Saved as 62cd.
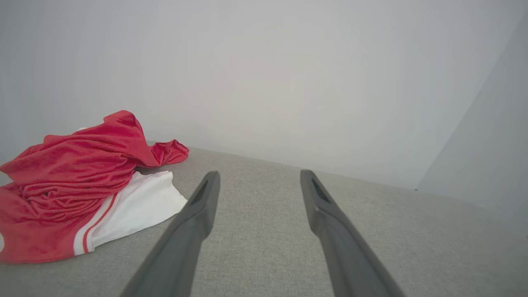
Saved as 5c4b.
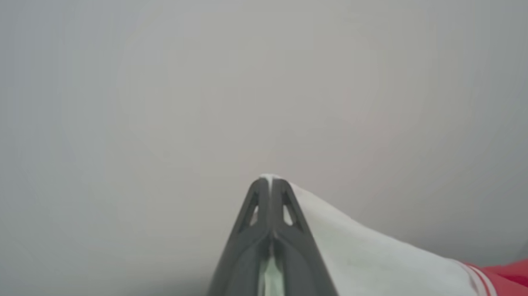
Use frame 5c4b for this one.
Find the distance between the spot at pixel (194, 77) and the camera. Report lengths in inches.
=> 15.0
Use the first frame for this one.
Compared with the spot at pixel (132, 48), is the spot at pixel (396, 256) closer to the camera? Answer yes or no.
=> Yes.
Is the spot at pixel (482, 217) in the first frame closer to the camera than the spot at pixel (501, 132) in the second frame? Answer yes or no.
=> Yes.
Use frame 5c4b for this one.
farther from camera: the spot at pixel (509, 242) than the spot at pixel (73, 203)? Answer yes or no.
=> Yes.
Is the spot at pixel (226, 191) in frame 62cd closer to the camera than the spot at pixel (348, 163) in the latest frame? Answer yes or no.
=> Yes.
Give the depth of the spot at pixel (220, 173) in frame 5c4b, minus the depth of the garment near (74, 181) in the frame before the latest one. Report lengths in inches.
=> 9.2
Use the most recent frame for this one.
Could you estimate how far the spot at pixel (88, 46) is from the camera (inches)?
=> 13.7
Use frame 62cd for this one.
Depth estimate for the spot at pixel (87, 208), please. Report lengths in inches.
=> 9.2
